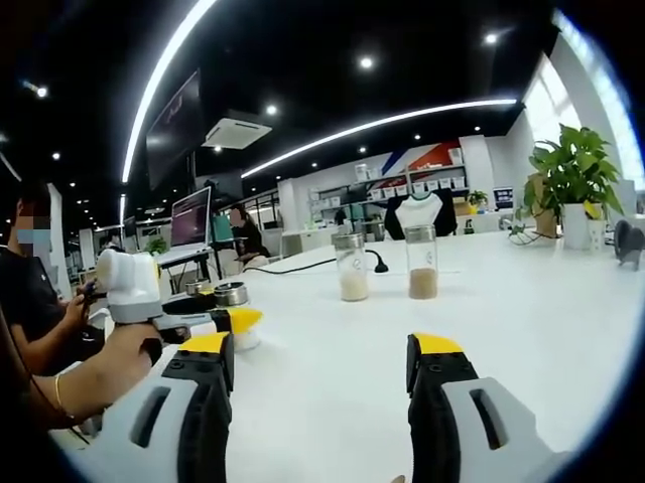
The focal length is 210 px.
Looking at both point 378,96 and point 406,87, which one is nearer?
point 406,87

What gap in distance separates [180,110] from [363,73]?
2796mm

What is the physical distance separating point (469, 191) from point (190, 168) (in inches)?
193.89

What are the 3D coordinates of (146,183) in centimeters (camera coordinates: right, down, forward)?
(-422.3, -141.7, 376.1)

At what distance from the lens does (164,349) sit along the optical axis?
237 millimetres

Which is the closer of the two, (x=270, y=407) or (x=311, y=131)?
(x=270, y=407)

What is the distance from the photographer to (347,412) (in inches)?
5.20

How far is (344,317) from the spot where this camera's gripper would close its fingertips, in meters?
0.208

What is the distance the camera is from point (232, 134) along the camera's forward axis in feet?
9.446

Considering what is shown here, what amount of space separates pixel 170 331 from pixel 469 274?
1.729 ft

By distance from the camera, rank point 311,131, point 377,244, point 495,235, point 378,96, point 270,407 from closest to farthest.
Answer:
point 270,407
point 495,235
point 377,244
point 378,96
point 311,131

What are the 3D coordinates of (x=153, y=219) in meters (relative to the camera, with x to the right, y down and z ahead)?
(-4.628, -0.610, 4.574)

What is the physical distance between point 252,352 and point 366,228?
521.1 cm

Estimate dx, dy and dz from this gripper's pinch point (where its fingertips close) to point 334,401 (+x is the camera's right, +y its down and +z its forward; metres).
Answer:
(0.001, 0.085, 0.019)

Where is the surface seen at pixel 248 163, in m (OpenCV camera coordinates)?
(-1.834, -2.001, 4.969)

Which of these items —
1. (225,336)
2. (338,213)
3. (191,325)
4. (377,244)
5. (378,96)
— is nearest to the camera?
(225,336)

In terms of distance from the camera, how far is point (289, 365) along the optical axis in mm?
211

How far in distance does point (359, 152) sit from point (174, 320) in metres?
5.872

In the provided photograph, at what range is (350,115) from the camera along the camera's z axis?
354.8 centimetres

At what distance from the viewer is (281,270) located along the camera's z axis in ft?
2.546

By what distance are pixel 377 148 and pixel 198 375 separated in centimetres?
592.6

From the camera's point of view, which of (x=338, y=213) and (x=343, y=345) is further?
(x=338, y=213)

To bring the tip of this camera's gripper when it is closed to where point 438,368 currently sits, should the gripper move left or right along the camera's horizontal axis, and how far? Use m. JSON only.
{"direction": "right", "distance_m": 0.038}

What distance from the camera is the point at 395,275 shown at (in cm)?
50.0

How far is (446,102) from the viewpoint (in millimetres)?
2899

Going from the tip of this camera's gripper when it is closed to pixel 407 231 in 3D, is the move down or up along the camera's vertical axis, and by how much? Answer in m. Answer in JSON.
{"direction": "up", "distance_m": 0.072}

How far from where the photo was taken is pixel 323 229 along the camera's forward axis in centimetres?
384.8
